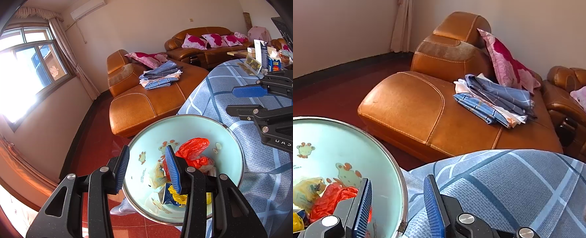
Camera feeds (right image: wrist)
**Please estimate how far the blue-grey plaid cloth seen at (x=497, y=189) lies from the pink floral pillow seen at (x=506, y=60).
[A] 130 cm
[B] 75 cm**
A

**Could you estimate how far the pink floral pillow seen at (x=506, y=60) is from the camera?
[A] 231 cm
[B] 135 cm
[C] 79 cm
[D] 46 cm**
B

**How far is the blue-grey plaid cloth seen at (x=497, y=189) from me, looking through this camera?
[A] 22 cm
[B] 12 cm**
A

